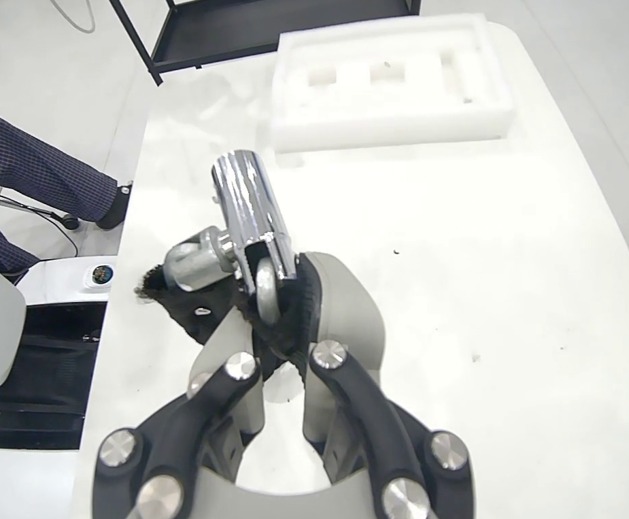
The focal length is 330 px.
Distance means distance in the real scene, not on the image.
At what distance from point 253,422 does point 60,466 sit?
730 millimetres

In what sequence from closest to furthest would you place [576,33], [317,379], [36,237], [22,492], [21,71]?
1. [317,379]
2. [22,492]
3. [36,237]
4. [576,33]
5. [21,71]

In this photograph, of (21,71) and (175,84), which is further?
(21,71)

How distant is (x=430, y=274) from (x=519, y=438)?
0.17 meters

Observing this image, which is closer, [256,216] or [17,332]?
[256,216]

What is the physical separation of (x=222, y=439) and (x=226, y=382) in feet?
0.04

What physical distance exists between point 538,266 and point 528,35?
1619 mm

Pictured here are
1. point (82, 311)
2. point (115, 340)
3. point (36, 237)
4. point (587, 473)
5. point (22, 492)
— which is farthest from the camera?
point (36, 237)

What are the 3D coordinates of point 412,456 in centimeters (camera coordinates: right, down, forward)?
(2.0, 4.1, 6.5)

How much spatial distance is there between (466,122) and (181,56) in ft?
3.15

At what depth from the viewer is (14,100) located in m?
1.75

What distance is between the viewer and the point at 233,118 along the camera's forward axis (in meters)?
0.51

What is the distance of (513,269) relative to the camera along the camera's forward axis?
13.77 inches

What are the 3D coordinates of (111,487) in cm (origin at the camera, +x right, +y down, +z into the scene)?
(-4.1, 4.6, 5.8)

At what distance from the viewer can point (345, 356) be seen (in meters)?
0.09

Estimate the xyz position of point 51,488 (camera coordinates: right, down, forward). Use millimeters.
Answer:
(-497, 430, 526)

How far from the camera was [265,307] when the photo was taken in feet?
0.31

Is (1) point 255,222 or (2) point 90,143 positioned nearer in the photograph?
(1) point 255,222

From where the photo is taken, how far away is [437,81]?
0.44 metres

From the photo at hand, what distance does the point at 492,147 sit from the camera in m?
0.42

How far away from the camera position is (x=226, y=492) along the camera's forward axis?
0.187ft

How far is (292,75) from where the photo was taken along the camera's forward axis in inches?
18.73

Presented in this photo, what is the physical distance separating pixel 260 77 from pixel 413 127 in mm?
280
